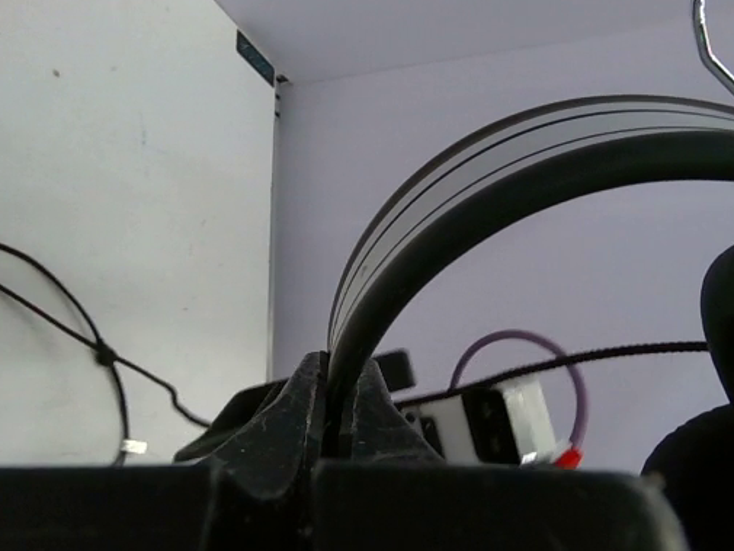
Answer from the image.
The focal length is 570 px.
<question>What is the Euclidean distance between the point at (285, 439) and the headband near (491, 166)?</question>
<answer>0.066 m.</answer>
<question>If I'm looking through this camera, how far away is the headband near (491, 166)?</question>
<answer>0.114 m.</answer>
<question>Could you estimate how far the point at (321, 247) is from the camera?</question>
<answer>0.890 m.</answer>
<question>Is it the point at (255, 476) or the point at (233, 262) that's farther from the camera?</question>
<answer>The point at (233, 262).</answer>
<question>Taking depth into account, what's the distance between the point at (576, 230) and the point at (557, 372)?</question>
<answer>0.196 m.</answer>
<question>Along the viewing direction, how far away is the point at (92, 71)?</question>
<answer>0.530 m.</answer>
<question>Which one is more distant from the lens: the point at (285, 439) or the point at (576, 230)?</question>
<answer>The point at (576, 230).</answer>
